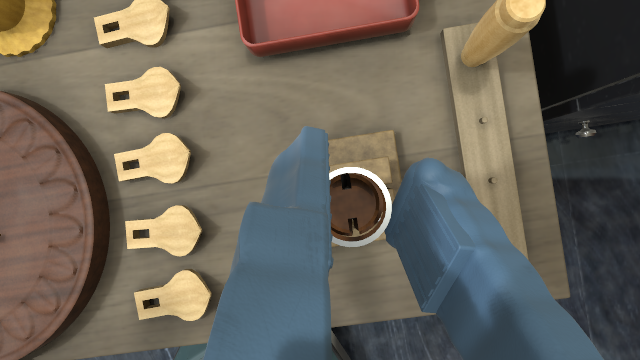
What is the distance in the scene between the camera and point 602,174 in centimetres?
112.8

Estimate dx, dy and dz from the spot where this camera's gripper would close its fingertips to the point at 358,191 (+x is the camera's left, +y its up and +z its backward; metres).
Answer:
(-0.016, -0.009, -0.012)

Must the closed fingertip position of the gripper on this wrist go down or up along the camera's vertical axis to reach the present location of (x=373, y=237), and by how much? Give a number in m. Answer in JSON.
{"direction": "down", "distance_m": 0.026}

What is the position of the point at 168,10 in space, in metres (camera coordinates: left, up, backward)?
(0.143, 0.160, -0.373)

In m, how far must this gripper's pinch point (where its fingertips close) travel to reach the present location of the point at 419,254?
0.049

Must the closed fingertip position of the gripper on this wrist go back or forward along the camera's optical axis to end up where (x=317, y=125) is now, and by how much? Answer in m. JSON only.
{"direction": "forward", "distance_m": 0.232}

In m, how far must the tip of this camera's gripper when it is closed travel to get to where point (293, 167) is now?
0.030

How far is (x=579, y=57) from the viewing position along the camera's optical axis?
1.655 ft

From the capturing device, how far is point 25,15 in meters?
0.387

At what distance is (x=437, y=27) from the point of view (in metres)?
0.375

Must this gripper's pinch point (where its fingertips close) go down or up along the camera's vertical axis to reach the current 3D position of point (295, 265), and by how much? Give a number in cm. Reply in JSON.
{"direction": "down", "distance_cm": 2.2}

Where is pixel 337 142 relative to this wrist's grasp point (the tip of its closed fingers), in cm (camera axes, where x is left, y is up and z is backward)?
(-1.6, 3.0, -21.7)

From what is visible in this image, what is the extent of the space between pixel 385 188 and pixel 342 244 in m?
0.026

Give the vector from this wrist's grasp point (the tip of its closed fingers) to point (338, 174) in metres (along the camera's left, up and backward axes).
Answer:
(-0.007, -0.003, 0.005)

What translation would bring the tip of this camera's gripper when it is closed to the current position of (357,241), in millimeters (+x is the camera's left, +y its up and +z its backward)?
(-14, -27, 6)

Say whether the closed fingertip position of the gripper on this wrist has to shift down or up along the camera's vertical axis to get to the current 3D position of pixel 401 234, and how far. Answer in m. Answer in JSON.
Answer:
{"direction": "down", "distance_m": 0.024}

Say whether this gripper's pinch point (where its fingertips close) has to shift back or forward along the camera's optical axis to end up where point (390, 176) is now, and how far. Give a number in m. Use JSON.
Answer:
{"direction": "forward", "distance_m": 0.164}

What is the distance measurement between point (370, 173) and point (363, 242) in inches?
1.00

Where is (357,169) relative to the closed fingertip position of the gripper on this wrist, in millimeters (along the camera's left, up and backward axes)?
(-14, -1, 6)
